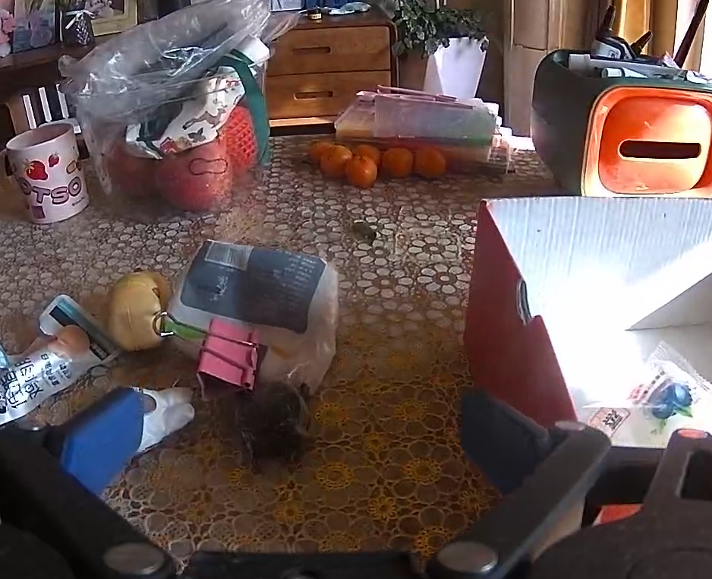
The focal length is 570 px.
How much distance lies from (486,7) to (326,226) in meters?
1.568

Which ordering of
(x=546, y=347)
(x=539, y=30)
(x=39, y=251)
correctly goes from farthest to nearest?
(x=539, y=30) → (x=39, y=251) → (x=546, y=347)

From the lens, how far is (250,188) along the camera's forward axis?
61.9 centimetres

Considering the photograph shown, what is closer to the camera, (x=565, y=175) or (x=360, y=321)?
(x=360, y=321)

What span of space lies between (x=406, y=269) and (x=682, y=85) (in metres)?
0.326

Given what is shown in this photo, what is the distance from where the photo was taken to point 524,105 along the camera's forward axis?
178.1 centimetres

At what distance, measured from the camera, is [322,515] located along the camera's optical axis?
28.5 centimetres

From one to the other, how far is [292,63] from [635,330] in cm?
156.3

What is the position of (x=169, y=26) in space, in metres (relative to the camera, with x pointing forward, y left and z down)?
(0.513, 0.187, -0.270)

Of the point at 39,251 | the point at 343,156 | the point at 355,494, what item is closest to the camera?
the point at 355,494

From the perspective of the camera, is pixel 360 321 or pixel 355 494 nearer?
pixel 355 494

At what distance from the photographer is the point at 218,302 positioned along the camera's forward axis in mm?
377

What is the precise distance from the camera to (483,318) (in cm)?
33.6

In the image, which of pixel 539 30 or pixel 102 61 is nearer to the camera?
pixel 102 61

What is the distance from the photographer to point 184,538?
0.887 feet

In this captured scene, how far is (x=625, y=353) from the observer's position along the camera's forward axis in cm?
37.4

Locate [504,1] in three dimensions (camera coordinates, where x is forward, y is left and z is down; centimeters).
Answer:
(170.1, -52.4, -96.6)

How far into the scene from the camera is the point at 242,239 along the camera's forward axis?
0.528m

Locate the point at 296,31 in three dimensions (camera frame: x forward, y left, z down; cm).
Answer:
(164.4, 17.7, -80.9)

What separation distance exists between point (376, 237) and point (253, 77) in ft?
0.621

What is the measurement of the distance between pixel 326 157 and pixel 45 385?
397 mm

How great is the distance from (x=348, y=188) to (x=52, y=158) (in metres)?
0.328

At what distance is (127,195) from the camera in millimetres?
582
